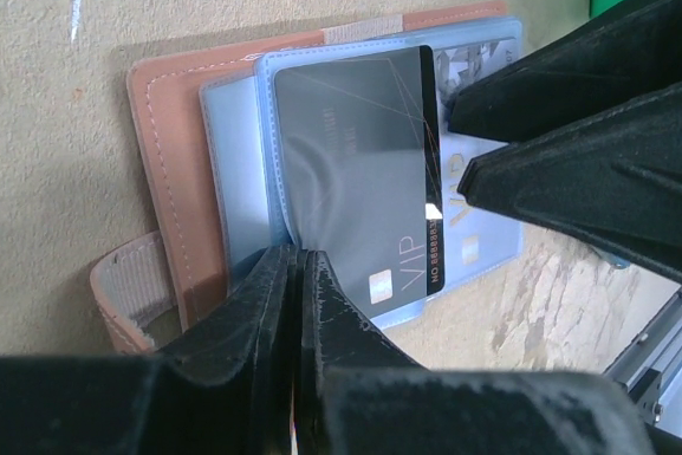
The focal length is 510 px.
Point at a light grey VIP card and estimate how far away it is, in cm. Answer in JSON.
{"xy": [354, 103], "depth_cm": 14.8}
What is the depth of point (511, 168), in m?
0.129
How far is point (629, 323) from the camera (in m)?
0.433
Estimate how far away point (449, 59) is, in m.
0.166
